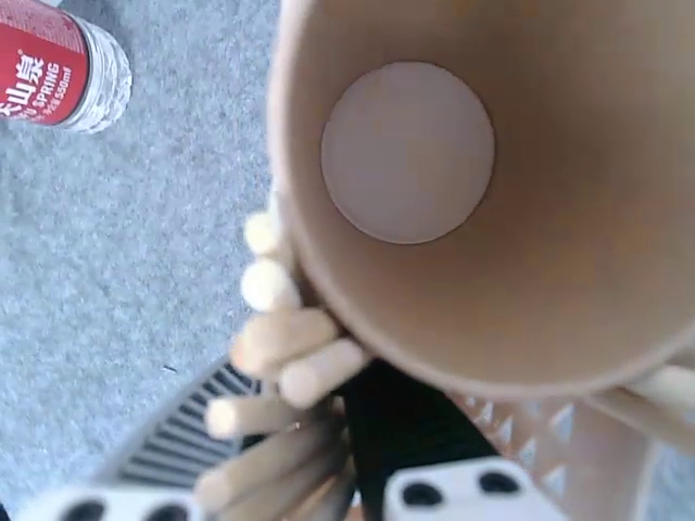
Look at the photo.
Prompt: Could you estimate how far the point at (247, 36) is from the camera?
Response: I'd say 8.8 in.

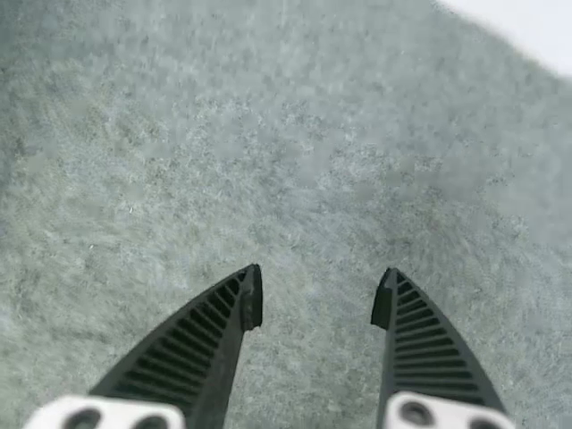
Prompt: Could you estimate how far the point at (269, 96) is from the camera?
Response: I'd say 11.9 in.

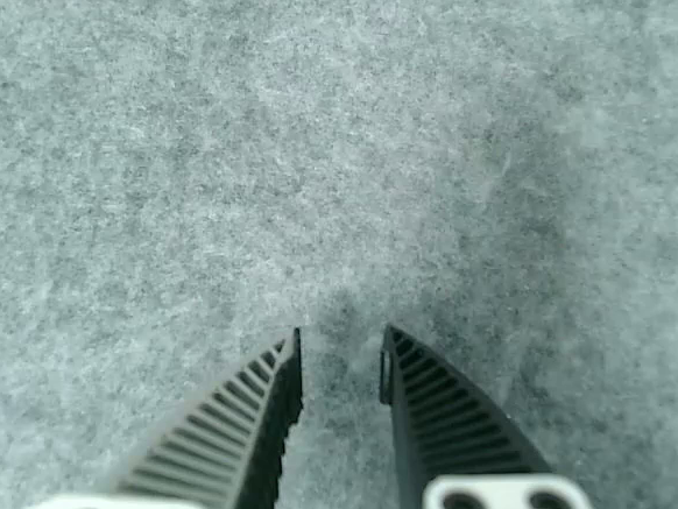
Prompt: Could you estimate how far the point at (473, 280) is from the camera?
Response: I'd say 5.4 in.

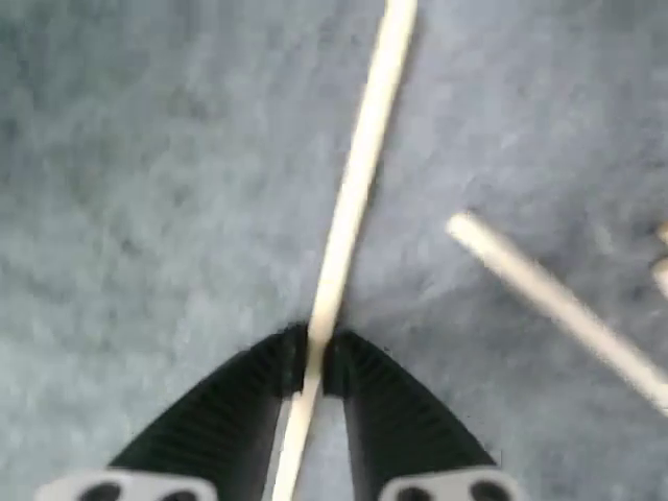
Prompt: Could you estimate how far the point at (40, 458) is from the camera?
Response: I'd say 5.7 in.

